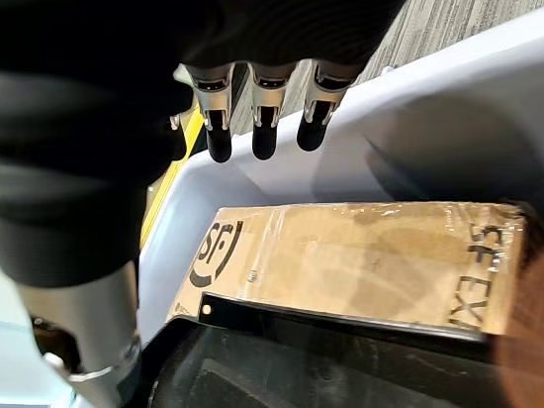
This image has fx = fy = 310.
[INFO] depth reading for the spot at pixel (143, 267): 41.0 centimeters
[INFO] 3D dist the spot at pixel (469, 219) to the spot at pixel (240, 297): 17.7 centimeters
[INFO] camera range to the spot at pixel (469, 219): 18.4 centimeters
